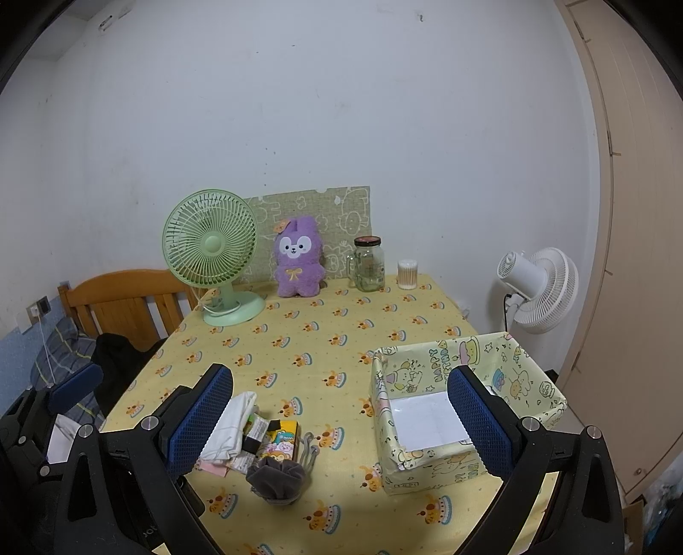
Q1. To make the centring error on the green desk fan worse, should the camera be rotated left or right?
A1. right

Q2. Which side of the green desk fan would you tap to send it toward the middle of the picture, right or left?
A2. left

